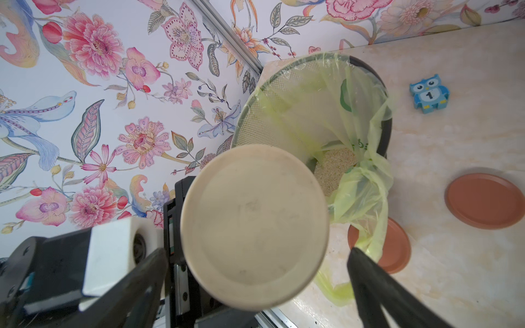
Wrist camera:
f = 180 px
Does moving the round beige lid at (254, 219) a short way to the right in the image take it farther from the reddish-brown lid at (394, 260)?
no
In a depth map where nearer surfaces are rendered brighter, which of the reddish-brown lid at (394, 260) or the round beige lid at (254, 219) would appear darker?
the reddish-brown lid
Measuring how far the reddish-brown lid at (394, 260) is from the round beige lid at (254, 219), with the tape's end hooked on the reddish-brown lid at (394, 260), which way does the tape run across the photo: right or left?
left
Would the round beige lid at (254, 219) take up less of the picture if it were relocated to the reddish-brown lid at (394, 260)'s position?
yes
